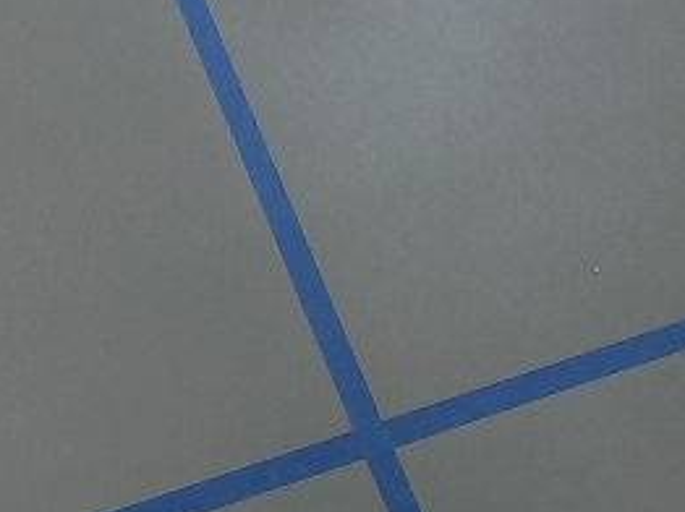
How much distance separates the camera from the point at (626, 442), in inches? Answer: Maybe 15.8 in.
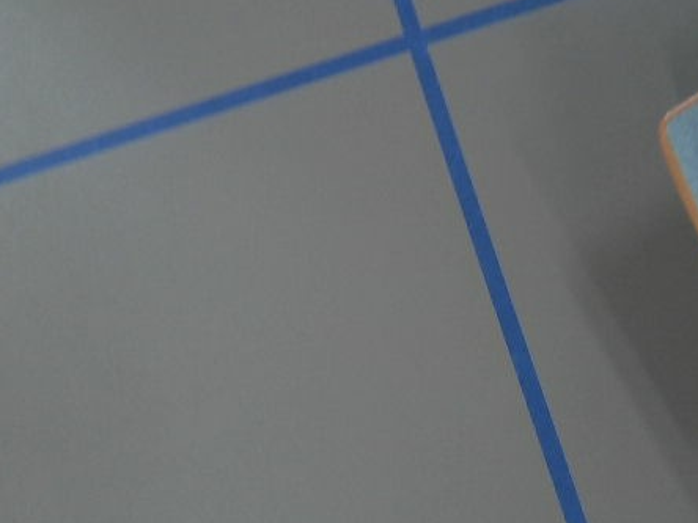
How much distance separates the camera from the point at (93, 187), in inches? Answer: Maybe 16.2 in.
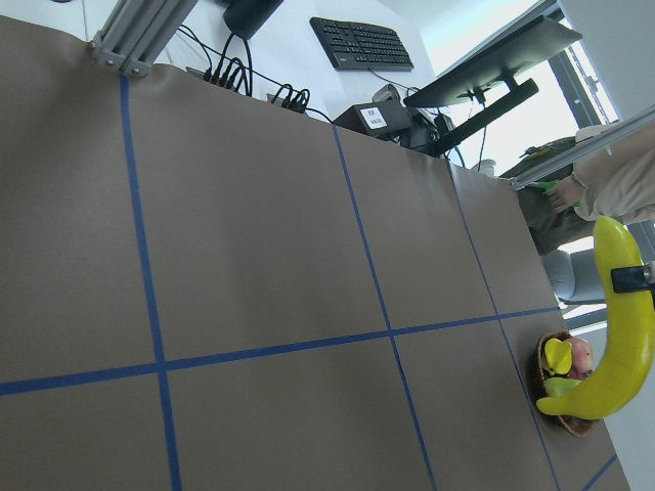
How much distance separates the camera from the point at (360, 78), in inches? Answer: Maybe 48.8 in.
